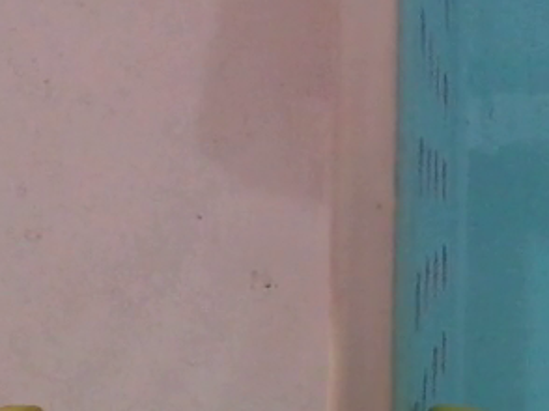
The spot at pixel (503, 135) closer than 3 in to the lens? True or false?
False

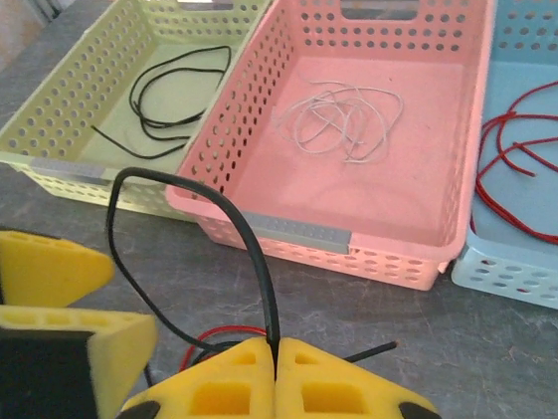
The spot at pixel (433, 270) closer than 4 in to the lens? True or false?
False

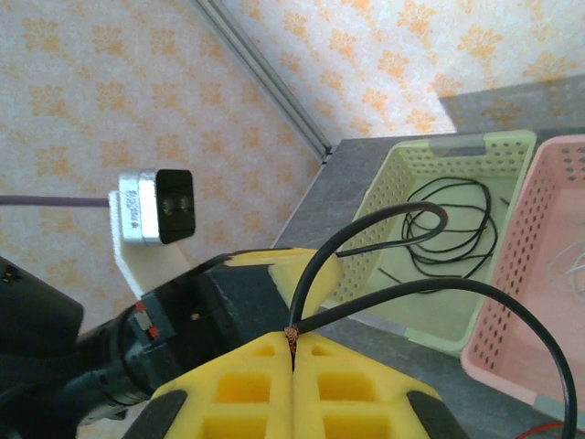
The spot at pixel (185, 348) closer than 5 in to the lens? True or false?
False

